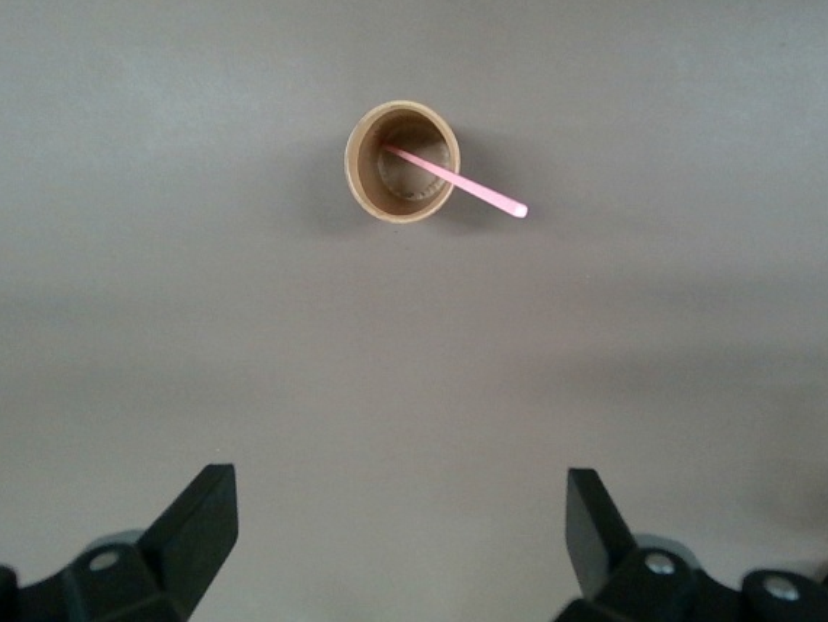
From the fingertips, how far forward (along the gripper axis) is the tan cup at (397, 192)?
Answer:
It's 14.2 in.
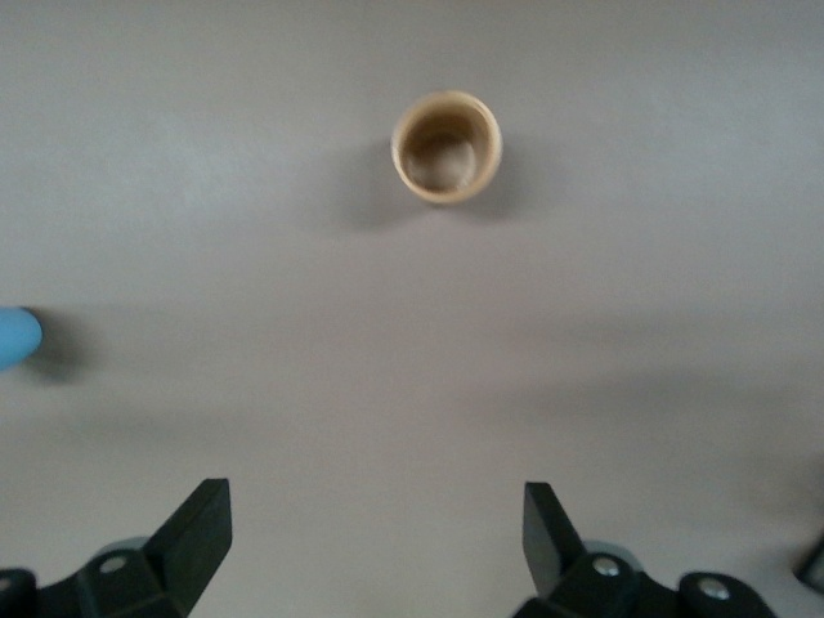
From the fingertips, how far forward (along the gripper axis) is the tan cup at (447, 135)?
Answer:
It's 13.9 in.
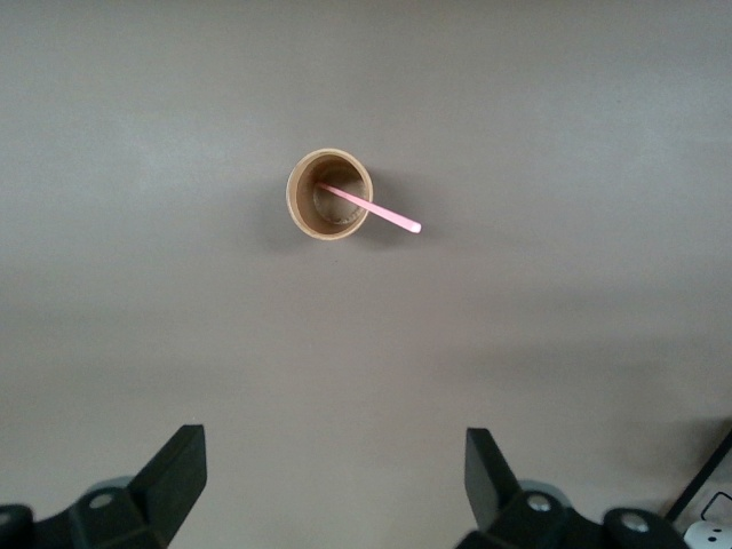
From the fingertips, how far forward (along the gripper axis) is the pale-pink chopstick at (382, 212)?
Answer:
It's 9.1 in.
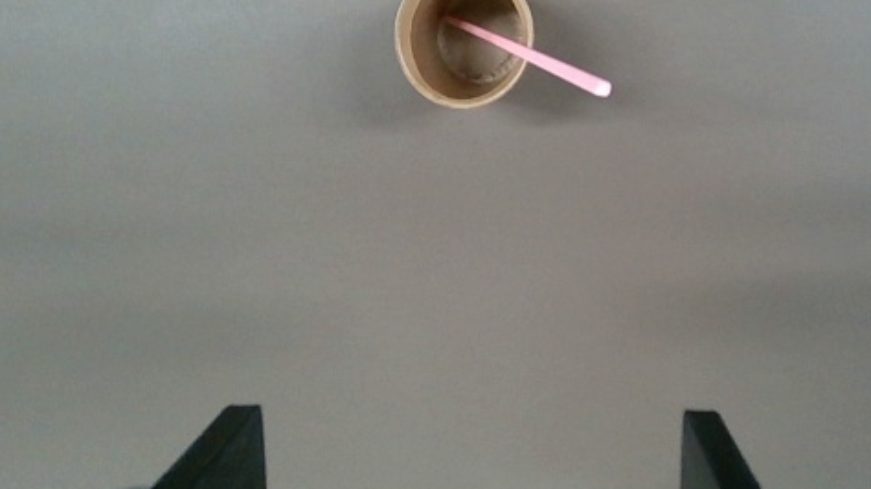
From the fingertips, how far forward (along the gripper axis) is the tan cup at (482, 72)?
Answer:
It's 14.9 in.
